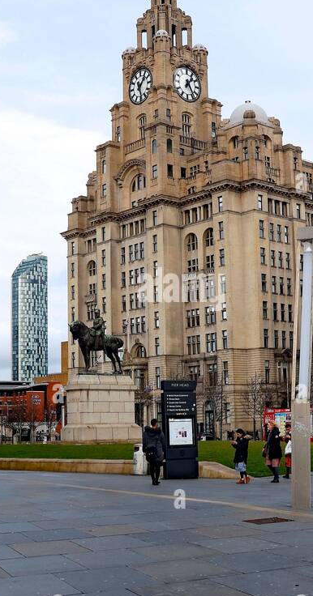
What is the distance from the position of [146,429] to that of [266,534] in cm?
1173

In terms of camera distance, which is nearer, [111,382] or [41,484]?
[41,484]

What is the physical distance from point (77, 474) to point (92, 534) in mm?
16941

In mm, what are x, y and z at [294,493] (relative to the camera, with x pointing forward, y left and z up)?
(15674, -2846, -4038)

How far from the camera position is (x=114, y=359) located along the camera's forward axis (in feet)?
150

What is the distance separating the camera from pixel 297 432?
15318 mm

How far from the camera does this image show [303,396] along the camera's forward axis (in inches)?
594

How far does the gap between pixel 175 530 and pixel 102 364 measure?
132 feet

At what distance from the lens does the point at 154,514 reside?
1535cm

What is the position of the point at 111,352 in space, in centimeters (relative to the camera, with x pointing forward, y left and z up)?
(4592, 267, -328)

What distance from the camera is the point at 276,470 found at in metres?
23.6

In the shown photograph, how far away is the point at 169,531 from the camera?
12927 millimetres

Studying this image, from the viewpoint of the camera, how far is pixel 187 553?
10.8 m

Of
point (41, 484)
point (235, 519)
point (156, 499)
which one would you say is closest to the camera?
point (235, 519)

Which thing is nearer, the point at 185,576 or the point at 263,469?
the point at 185,576

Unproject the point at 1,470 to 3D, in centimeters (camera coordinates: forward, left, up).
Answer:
(3430, 690, -772)

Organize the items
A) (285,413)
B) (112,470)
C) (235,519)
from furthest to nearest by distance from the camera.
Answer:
(285,413)
(112,470)
(235,519)

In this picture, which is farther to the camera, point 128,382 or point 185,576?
point 128,382

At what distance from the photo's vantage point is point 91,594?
838 centimetres

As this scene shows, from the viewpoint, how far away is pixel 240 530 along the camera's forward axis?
507 inches

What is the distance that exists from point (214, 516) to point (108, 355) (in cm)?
3190

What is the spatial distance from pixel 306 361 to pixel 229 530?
4.26 meters

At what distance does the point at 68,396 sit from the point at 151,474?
21.3 m
